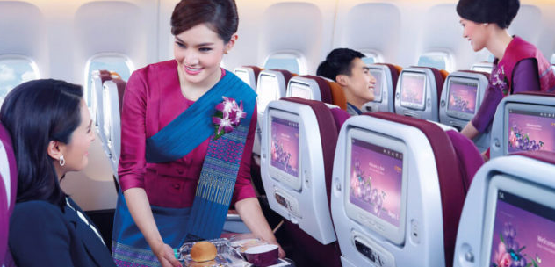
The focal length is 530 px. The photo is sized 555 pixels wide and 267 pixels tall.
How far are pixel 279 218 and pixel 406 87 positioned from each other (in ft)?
7.41

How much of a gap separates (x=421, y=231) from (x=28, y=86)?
1039 millimetres

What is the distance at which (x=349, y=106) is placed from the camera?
322 cm

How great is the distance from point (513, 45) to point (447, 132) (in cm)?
191

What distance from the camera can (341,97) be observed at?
119 inches

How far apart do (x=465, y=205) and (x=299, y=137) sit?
833 millimetres

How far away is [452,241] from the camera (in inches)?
49.2

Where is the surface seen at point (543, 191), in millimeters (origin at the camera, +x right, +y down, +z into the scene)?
(462, 100, 923)

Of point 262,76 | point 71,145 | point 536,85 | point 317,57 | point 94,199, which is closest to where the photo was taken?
point 71,145

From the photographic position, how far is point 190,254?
1652 mm

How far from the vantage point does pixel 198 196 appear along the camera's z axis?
6.58 feet

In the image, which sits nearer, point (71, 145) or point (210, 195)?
point (71, 145)

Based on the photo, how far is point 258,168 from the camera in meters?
4.25

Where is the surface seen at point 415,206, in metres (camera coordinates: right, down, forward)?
(0.32, 0.17, 1.24)

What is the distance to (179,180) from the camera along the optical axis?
2036mm

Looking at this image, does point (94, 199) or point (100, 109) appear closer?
point (100, 109)

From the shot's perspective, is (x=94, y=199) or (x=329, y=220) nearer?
(x=329, y=220)

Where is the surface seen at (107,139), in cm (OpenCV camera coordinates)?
(-142, 5, 442)

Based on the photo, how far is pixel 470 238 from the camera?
1.09 metres

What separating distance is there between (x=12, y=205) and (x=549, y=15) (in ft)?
36.2

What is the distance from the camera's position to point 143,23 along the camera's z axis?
7117 mm

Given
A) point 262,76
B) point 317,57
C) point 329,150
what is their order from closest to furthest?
point 329,150 < point 262,76 < point 317,57

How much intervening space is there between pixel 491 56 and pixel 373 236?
9.95 metres
